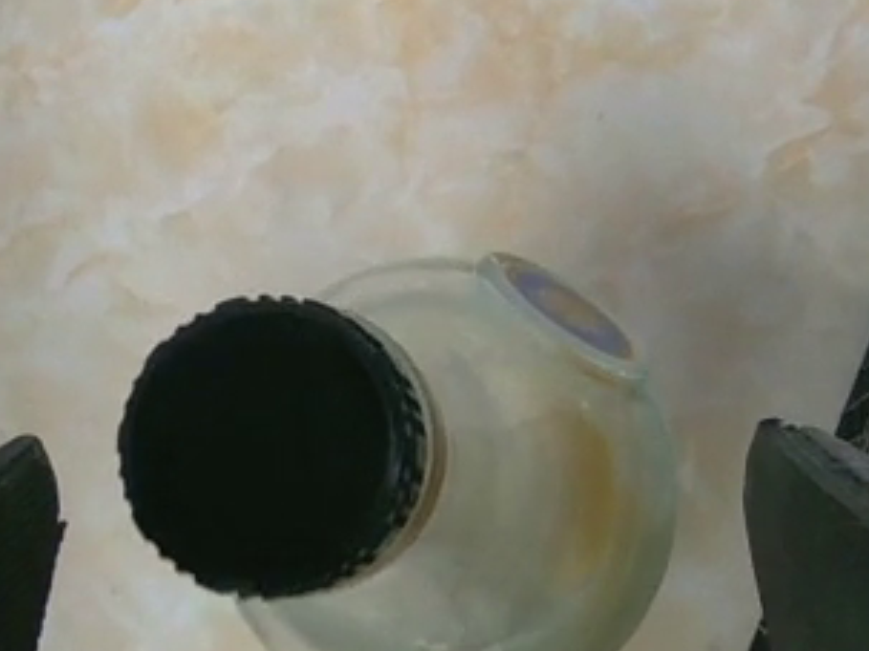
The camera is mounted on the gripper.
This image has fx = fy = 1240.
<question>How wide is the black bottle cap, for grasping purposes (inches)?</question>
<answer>1.1</answer>
